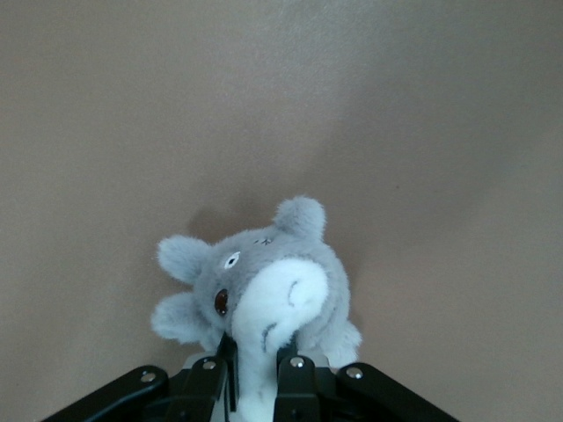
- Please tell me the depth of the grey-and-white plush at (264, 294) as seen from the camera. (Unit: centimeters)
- 12.3 cm
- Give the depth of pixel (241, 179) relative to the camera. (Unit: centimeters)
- 19.5 cm
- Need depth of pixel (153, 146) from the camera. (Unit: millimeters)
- 191 mm
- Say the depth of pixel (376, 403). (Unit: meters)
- 0.095 m
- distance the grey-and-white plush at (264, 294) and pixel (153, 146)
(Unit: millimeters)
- 117 mm
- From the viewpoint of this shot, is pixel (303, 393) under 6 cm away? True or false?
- false
